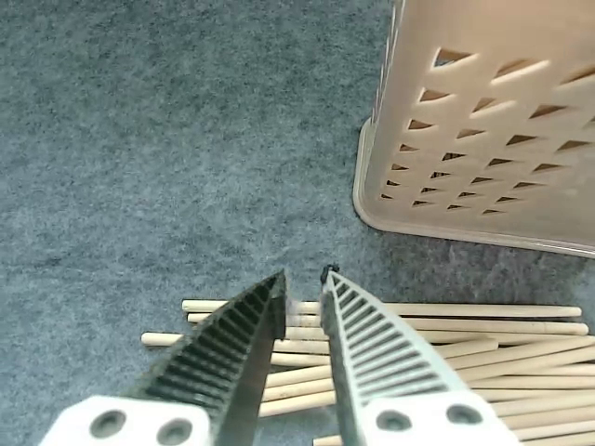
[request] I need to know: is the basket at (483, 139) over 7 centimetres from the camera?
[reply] Yes.
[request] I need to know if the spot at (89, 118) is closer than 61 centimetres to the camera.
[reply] Yes.
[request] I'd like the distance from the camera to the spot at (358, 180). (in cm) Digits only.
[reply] 22.8
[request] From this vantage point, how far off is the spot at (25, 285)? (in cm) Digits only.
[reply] 21.9
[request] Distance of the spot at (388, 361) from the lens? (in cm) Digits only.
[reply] 9.2
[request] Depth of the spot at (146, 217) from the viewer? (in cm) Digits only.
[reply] 23.1
